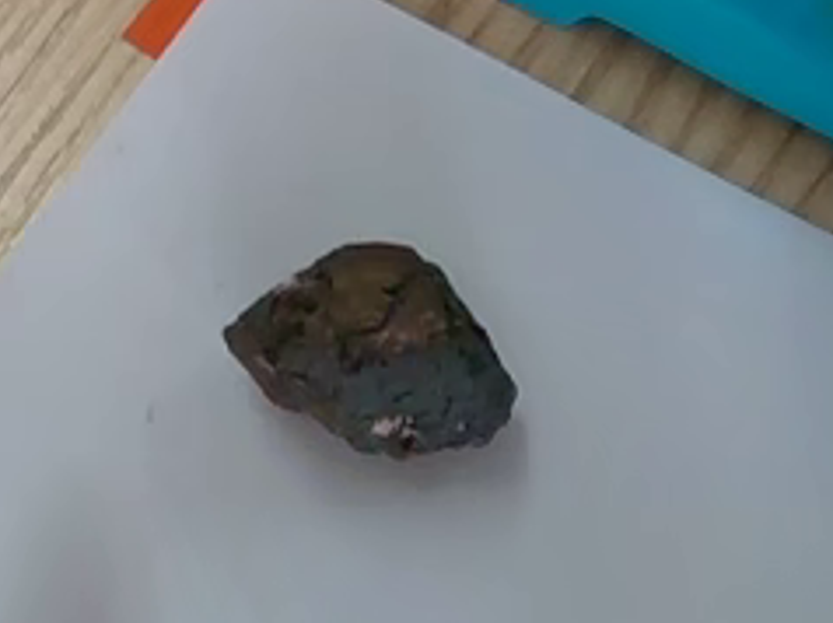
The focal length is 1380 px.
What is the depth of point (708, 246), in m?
0.154
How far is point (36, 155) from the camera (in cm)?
16.0
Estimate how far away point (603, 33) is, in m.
0.166
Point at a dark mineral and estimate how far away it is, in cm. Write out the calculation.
Location: (362, 341)
Edge pixels: (305, 269), (438, 450)
Apparent span = √((438 - 305)² + (450 - 269)²) = 225 px
Physical span ≈ 2.2 cm
Depth = focal length · physical span / apparent span = 1380 · 2.2 / 225 = 13.5 cm
